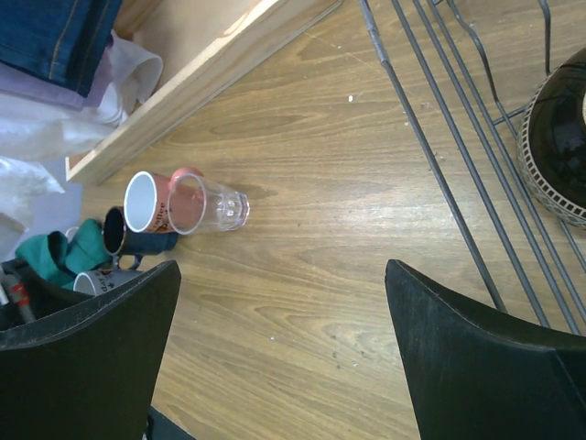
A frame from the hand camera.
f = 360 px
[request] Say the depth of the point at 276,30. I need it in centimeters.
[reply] approximately 37.5 centimeters
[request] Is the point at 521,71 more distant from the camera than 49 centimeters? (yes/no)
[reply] no
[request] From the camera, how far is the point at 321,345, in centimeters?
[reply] approximately 34.2 centimeters
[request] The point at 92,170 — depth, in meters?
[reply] approximately 0.624 meters
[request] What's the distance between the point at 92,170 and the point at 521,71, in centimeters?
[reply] approximately 63.6 centimeters
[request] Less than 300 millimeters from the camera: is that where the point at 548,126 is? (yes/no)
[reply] yes
